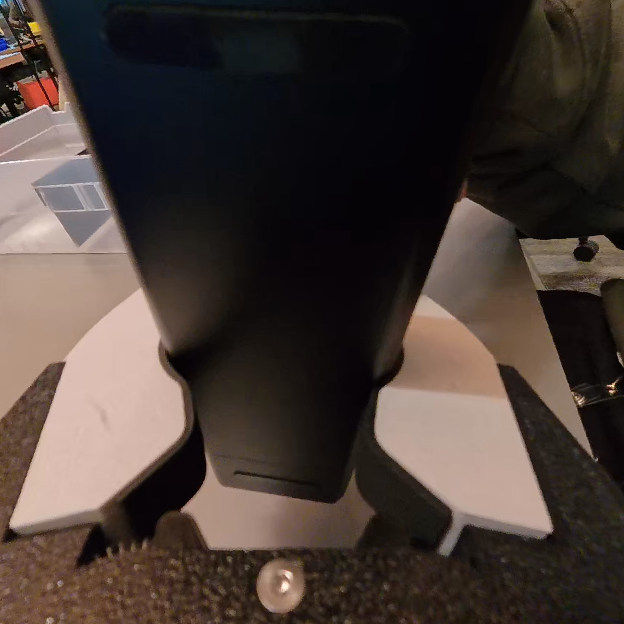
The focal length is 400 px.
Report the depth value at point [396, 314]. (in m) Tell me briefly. Estimated at 0.072 m.
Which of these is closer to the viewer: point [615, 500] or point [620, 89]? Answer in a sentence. I'd say point [615, 500].
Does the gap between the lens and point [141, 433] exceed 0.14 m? No
